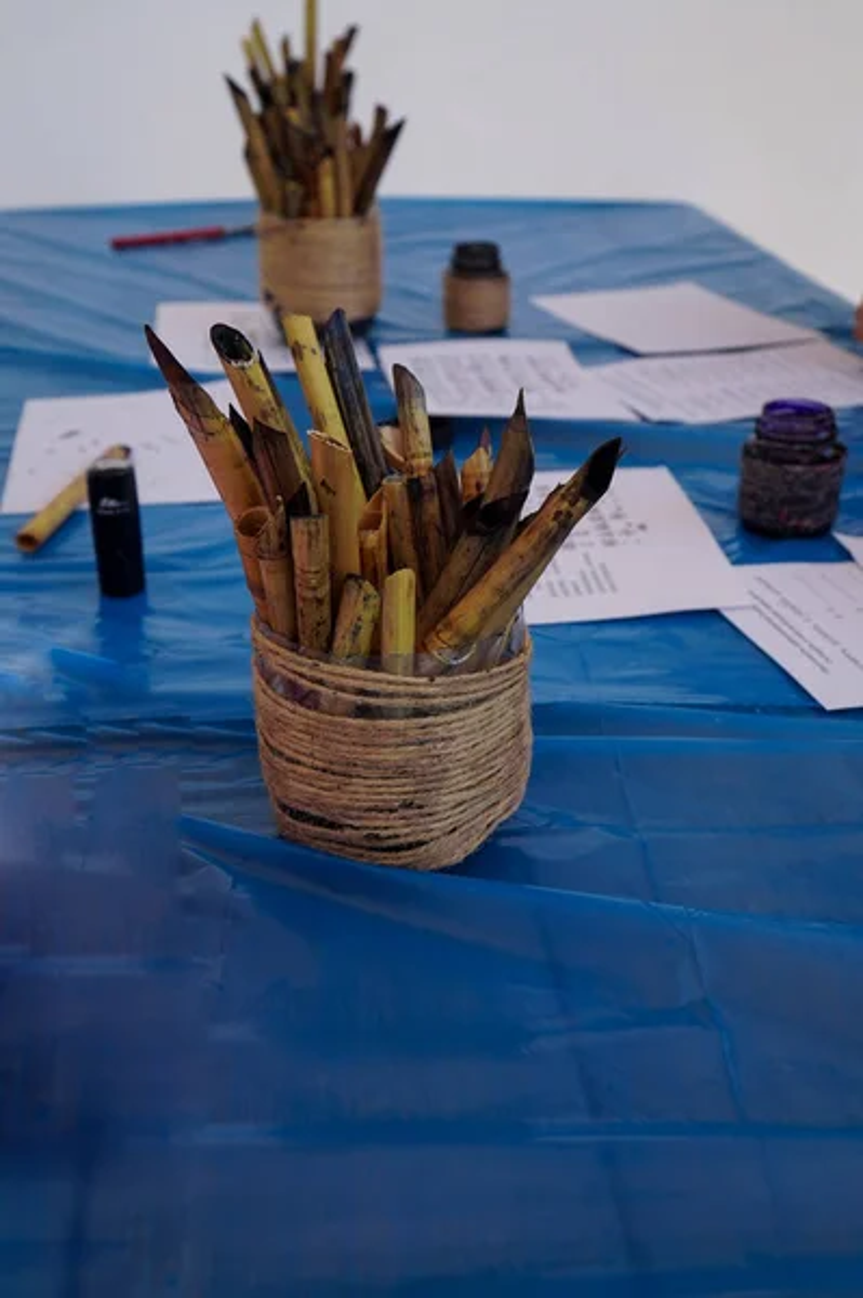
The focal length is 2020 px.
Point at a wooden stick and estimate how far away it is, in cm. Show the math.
Position in the image: (522, 561)
Edges: (440, 658), (619, 440)
Size in pixels = √((619 − 440)² + (658 − 440)²) = 282 px
Physical size ≈ 9.8 cm
Depth = focal length × physical size / size in pixels = 2020 × 9.8 / 282 = 70.2 cm
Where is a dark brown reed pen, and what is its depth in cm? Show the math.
Position in the image: (353, 401)
Edges: (334, 312), (373, 494)
Size in pixels = √((373 − 334)² + (494 − 312)²) = 186 px
Physical size ≈ 7.0 cm
Depth = focal length × physical size / size in pixels = 2020 × 7.0 / 186 = 76.0 cm
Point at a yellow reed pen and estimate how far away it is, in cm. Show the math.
Position in the image: (210, 433)
Edges: (148, 325), (251, 507)
Size in pixels = √((251 − 148)² + (507 − 325)²) = 209 px
Physical size ≈ 7.4 cm
Depth = focal length × physical size / size in pixels = 2020 × 7.4 / 209 = 71.5 cm
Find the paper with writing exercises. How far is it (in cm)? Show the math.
Position in the image: (671, 319)
Edges: (533, 301), (816, 334)
Size in pixels = √((816 − 533)² + (334 − 301)²) = 285 px
Physical size ≈ 20.4 cm
Depth = focal length × physical size / size in pixels = 2020 × 20.4 / 285 = 144.6 cm
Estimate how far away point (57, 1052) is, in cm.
66.8
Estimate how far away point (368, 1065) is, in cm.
66.6
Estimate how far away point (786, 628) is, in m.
0.922
